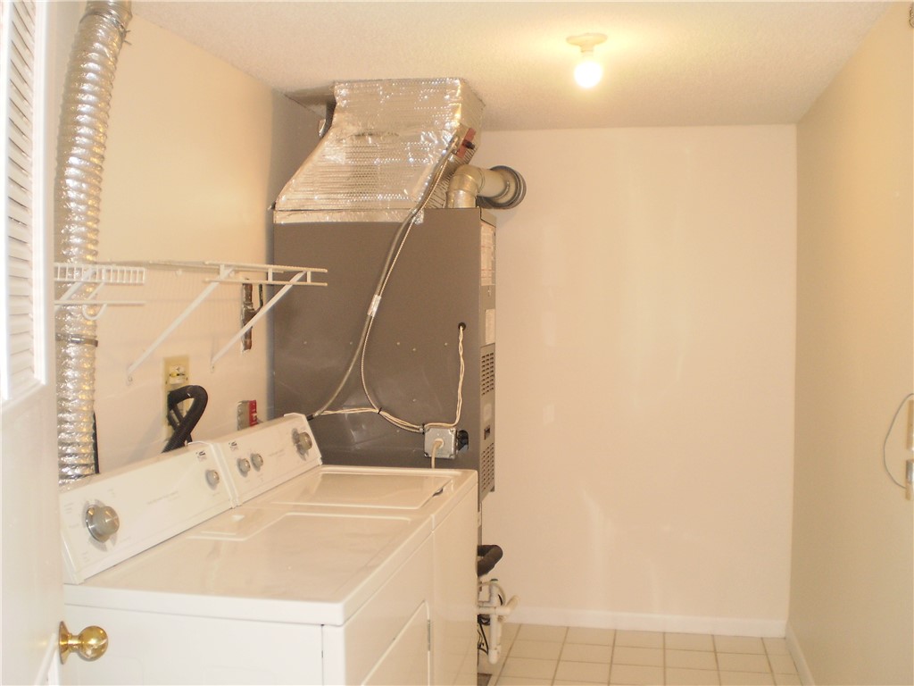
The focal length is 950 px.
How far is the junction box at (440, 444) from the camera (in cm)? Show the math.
Opposite edges: (440, 425), (440, 459)
Actual size: about 11.2 cm
Apparent size = 459 - 425 = 34 px
Depth = focal length * actual size / apparent size = 950 * 11.2 / 34 = 312.9 cm
